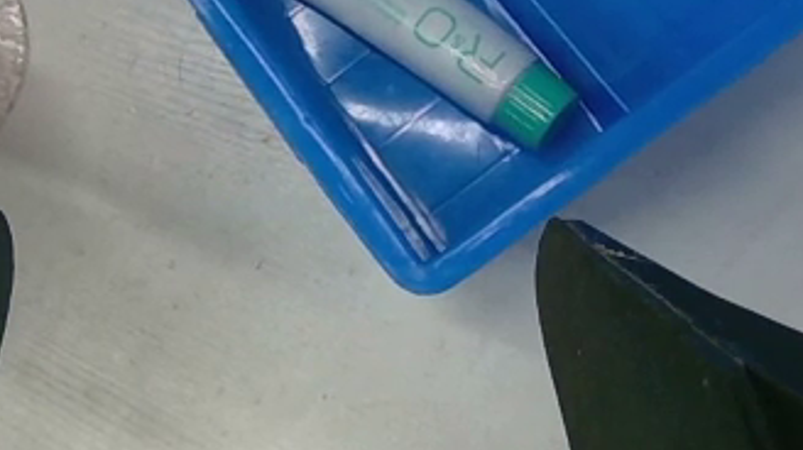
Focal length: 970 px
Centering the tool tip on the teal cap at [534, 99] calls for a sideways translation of 3.6 inches to the right.
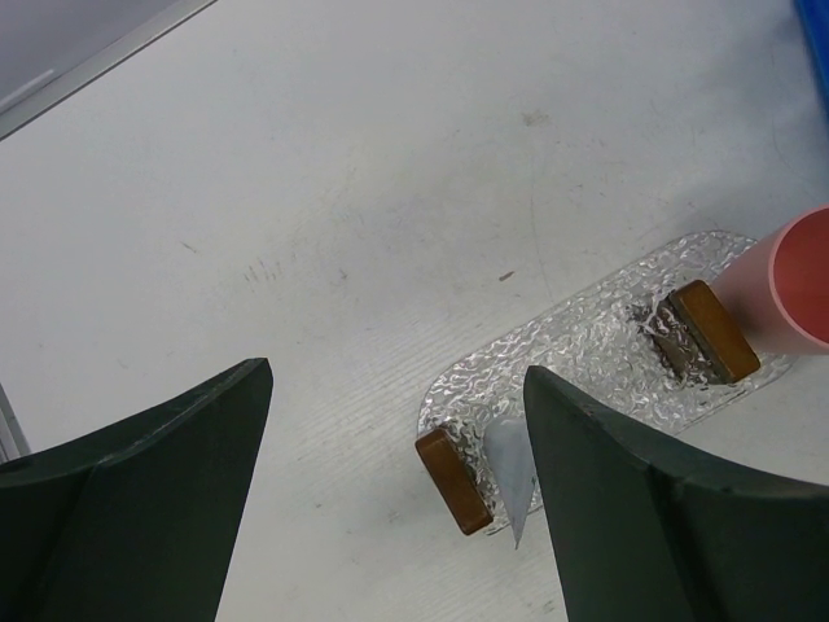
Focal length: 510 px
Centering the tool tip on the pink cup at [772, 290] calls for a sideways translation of 7.4 inches to the right.
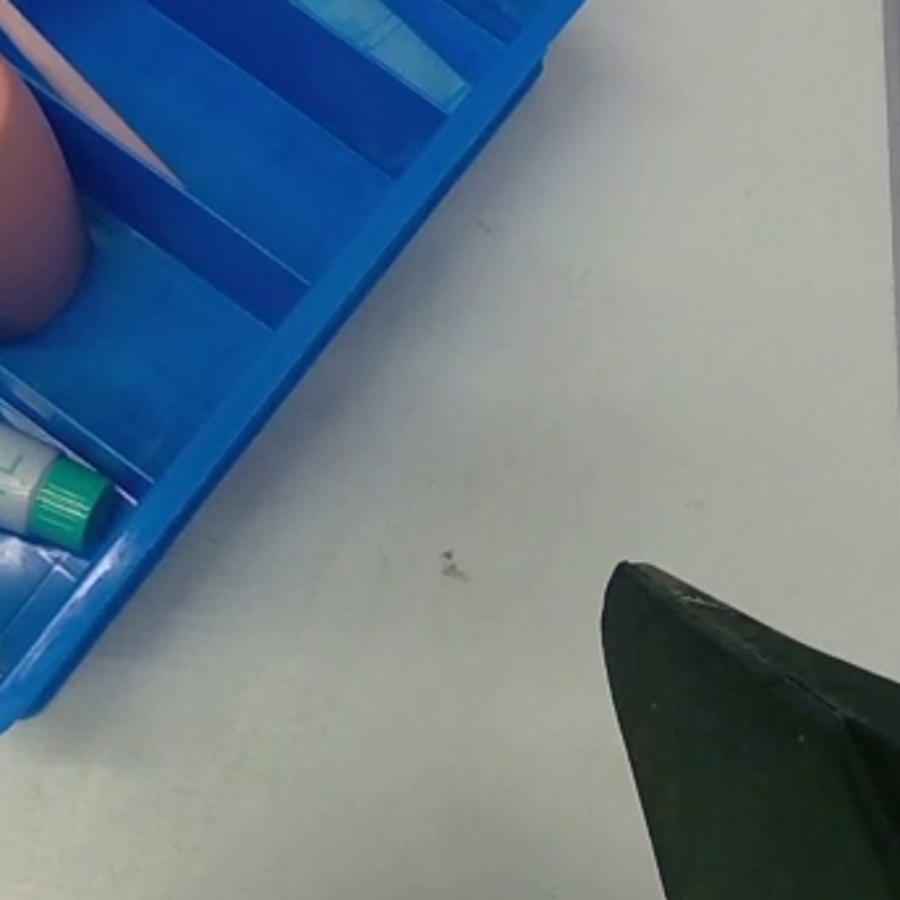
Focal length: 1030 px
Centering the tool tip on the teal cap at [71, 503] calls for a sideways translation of 2.9 inches to the left.
